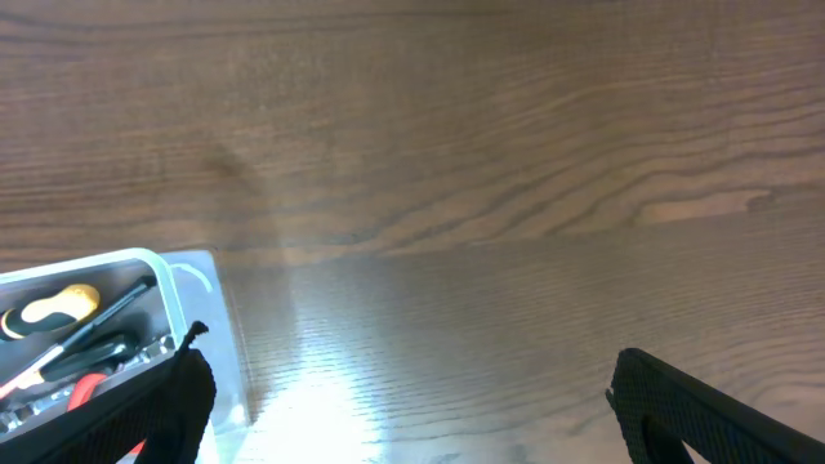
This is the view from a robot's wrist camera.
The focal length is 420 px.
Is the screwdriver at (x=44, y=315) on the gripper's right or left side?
Left for the screwdriver at (x=44, y=315).
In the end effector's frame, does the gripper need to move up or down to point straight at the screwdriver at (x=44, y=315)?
The gripper should go down.
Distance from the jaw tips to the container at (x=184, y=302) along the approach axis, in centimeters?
Around 22.0 cm to go.
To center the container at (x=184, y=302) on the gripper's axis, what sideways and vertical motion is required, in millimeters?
It's 190 mm to the left and 129 mm down in the gripper's frame.
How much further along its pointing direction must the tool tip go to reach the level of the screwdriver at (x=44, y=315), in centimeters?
18.5 cm from the fingertips.
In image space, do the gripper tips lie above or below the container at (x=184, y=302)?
In the photo, the gripper tips are below the container at (x=184, y=302).
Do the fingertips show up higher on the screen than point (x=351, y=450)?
Yes.
